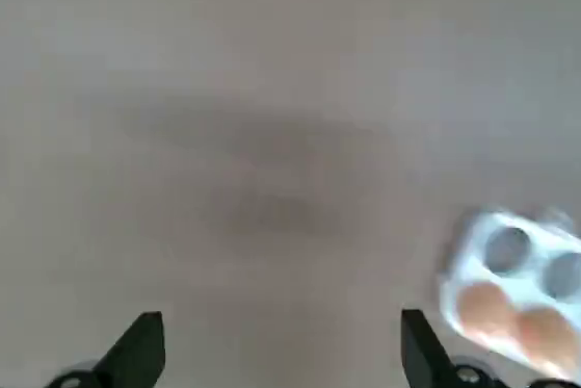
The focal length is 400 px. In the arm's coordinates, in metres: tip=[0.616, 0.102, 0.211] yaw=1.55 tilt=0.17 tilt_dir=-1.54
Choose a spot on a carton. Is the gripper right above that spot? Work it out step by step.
Carton: pixel (530, 293)
Spot straight below the gripper: (338, 203)
Gap right in the picture ≈ 0.152 m
Gap up in the picture ≈ -0.061 m
Picture right, in the arm's axes = (cos(yaw), sin(yaw)) = (cos(1.55), sin(1.55)) = (0.021, 1.000)
Picture up, in the arm's axes = (-sin(yaw), cos(yaw)) = (-1.000, 0.021)
Move = gap right × picture right + gap up × picture up = 0.152 × (0.021, 1.000) + (-0.061) × (-1.000, 0.021) = (0.064, 0.151) m
New position = tip + move = (0.616, 0.102) + (0.064, 0.151) = (0.680, 0.253) m
Distance to move = √(0.064² + 0.151²) = 0.164 m
Lined up (within 0.02 m)? 0.164 ≥ 0.02, so no
